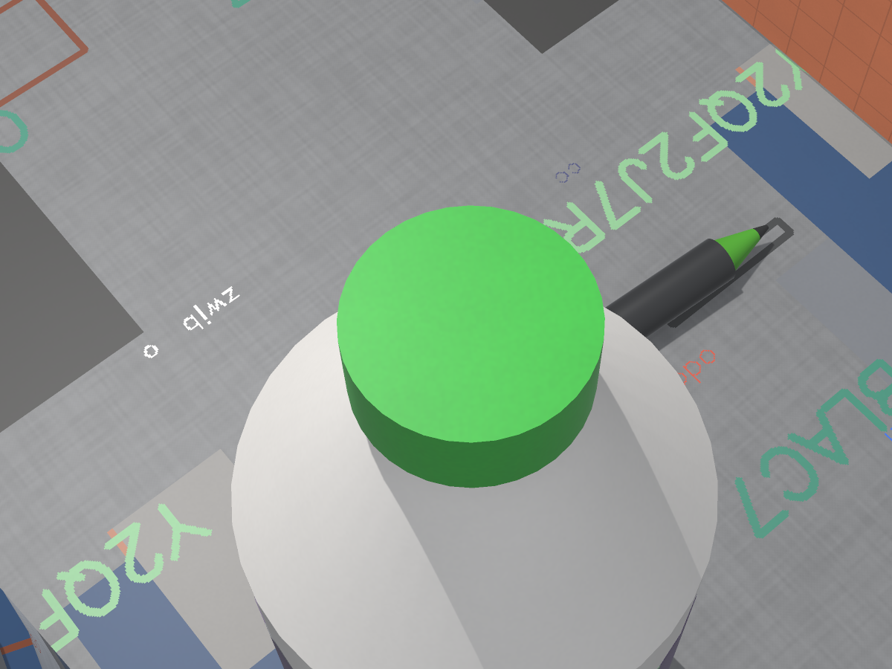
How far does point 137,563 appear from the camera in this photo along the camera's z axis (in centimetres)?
33.0

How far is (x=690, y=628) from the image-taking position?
321mm

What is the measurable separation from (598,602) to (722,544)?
0.137 meters

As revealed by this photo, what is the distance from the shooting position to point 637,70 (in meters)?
0.386

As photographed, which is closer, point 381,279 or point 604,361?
point 381,279

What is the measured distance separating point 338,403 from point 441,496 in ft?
0.064

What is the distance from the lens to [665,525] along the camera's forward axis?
203 mm

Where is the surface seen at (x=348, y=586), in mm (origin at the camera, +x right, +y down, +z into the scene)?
(-12, 32, 197)

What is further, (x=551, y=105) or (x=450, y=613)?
(x=551, y=105)

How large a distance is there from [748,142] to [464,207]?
208mm

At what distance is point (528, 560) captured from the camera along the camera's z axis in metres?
0.190

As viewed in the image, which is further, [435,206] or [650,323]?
[435,206]

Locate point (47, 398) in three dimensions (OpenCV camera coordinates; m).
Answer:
(-0.089, 0.014, 0.348)

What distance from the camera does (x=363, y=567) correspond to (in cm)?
19.5

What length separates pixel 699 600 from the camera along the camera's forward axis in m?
0.323

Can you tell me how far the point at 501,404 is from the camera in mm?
170

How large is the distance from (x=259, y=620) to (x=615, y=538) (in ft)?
0.475

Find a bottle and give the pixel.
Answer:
(474,467)
